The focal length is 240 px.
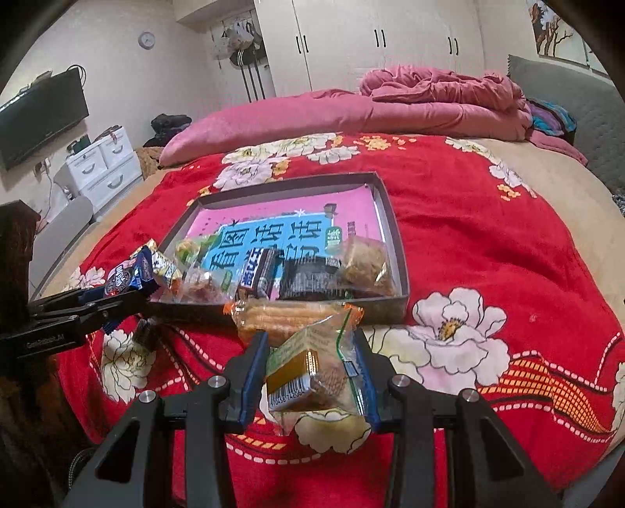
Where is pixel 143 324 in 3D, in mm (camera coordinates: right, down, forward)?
(-184, 56, 216)

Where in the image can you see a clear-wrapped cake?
(316, 371)

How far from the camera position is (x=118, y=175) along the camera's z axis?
1.118 m

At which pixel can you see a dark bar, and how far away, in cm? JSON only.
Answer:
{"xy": [260, 274], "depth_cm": 22.9}

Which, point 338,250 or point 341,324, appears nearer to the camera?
point 341,324

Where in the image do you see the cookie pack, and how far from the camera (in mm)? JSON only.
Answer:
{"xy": [131, 274], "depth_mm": 160}

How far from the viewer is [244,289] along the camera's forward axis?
0.221 metres

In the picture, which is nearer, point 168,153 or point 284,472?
point 284,472

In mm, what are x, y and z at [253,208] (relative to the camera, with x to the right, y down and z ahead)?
(-89, -103, 361)

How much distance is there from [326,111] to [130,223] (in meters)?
0.613

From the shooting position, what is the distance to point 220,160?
22.81 inches

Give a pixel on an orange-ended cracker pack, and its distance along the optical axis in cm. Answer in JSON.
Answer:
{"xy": [281, 313], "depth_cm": 17.2}

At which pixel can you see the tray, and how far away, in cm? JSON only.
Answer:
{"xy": [391, 219], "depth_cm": 25.0}

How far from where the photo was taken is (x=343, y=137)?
0.491m

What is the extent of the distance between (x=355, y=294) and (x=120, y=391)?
261mm

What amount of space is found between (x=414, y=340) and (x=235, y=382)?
0.141 m

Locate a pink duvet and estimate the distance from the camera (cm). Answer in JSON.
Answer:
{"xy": [430, 98], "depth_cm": 54.0}

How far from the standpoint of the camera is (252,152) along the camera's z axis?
0.559 metres

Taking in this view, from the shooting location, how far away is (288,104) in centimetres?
64.0

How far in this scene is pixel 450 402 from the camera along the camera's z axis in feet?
0.211

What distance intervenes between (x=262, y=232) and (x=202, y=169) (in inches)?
15.27

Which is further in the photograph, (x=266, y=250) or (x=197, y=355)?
(x=266, y=250)

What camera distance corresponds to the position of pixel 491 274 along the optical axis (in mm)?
203
